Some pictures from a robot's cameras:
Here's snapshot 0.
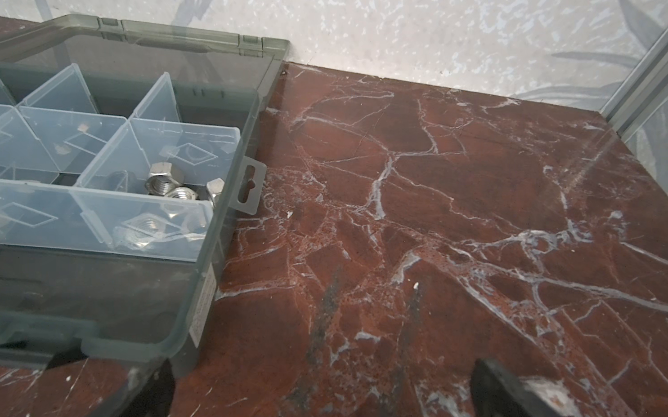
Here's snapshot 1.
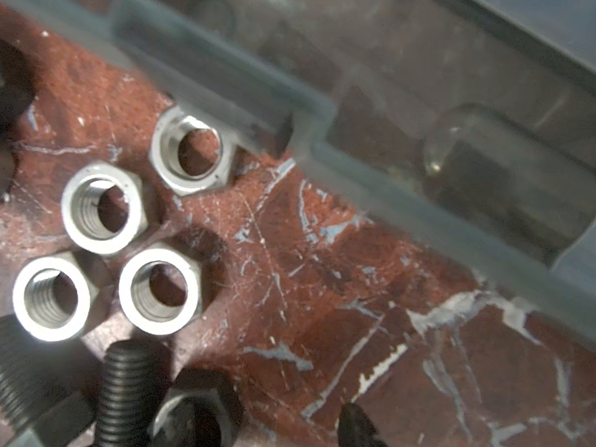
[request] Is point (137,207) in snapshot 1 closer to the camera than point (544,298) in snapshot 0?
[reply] yes
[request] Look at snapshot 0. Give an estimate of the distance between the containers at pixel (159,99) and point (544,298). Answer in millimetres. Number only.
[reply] 305
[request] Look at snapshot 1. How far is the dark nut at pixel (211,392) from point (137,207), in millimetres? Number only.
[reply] 54
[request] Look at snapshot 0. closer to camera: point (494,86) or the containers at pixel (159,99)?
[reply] containers at pixel (159,99)
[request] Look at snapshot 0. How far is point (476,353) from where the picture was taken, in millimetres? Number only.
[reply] 186
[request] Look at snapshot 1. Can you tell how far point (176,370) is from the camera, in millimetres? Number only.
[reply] 105
